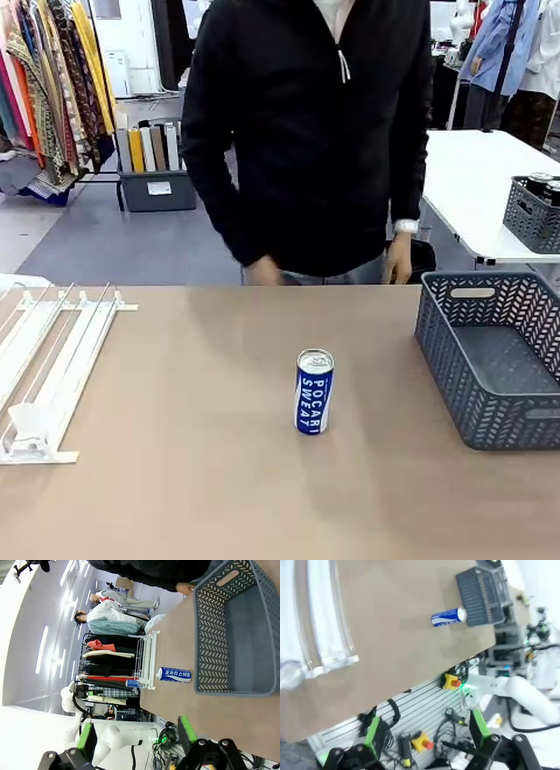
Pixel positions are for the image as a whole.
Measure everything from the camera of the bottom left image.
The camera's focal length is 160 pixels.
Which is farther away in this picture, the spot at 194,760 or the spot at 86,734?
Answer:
The spot at 86,734 is deeper.
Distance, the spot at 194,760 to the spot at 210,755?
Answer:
Close to 1.2 cm.
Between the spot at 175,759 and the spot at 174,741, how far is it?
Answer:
Just about 9.5 cm.
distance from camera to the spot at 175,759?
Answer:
About 69.9 cm from the camera.
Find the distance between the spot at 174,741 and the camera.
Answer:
About 74.1 cm from the camera.
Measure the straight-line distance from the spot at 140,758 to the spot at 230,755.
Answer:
Close to 102.3 cm.
